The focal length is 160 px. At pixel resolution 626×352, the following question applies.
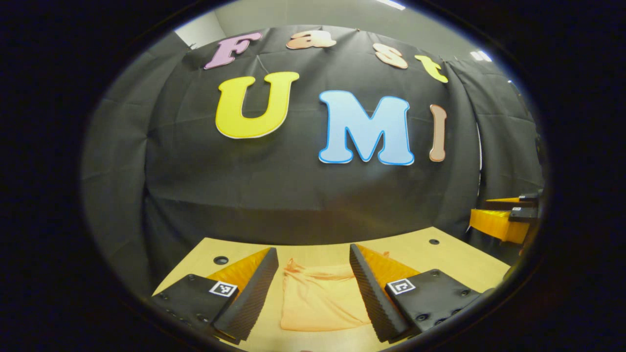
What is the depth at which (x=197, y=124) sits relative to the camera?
0.52 metres

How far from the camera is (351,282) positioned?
356mm

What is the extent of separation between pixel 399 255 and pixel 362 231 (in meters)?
0.21

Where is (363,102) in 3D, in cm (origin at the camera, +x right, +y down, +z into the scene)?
(21.8, -37.6, 56.9)

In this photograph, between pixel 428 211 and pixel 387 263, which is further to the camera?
pixel 428 211

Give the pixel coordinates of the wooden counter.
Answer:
(440, 259)

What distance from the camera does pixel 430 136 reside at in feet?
1.87

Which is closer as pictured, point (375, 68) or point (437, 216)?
point (375, 68)

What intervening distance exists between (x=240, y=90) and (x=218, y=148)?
12.03 inches

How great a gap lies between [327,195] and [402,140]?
1.345ft

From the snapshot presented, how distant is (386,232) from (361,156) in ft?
1.32

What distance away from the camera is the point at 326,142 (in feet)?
1.89

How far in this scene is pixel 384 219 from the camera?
1.989ft

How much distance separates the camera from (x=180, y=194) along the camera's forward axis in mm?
527

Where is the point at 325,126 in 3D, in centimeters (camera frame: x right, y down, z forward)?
(5.0, -23.4, 57.0)

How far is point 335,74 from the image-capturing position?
55.1 centimetres

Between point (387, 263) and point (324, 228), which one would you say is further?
point (324, 228)

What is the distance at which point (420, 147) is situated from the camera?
22.57 inches
